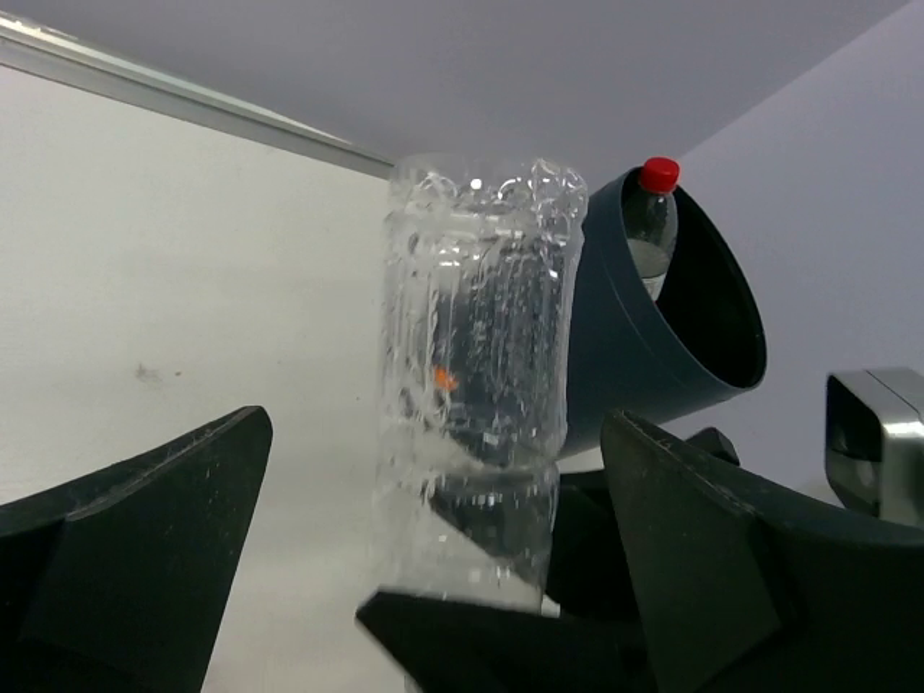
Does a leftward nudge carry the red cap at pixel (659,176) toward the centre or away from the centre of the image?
toward the centre

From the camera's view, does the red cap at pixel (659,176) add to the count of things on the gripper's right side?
yes

